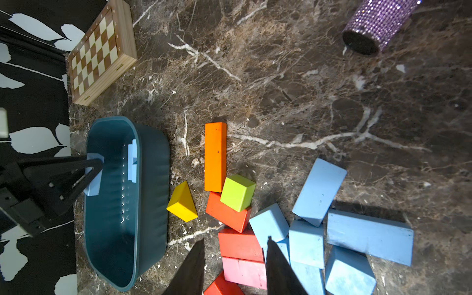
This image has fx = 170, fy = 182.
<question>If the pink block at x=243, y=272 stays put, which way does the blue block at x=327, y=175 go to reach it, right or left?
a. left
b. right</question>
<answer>a. left</answer>
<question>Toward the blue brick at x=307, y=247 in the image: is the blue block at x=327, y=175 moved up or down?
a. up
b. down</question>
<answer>b. down</answer>
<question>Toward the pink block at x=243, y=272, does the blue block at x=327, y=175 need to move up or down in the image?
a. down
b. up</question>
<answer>a. down</answer>
